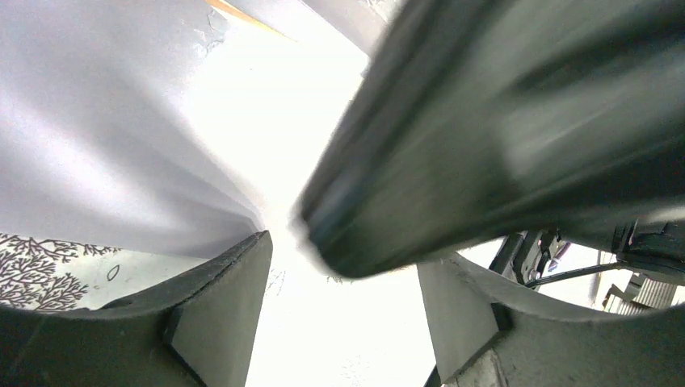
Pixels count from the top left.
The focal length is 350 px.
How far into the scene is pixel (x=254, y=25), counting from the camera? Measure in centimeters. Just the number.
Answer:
13.0
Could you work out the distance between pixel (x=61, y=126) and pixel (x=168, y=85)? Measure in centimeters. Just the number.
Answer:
3.3
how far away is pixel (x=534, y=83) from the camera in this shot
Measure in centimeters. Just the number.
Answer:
3.7
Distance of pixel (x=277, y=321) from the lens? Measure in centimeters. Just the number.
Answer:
16.9
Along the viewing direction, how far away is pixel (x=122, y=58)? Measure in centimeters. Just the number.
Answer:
10.6
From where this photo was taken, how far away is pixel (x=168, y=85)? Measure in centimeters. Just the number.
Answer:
11.6
